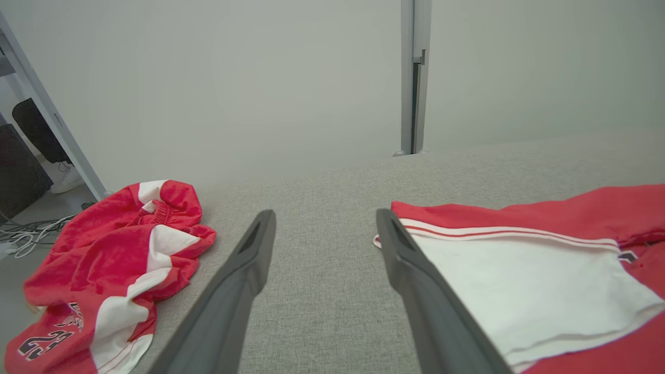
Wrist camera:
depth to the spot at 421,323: 6.6 centimetres
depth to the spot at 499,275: 19.0 centimetres
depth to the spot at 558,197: 27.3 centimetres
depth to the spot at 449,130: 70.3 centimetres
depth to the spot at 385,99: 67.2 centimetres
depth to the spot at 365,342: 17.5 centimetres
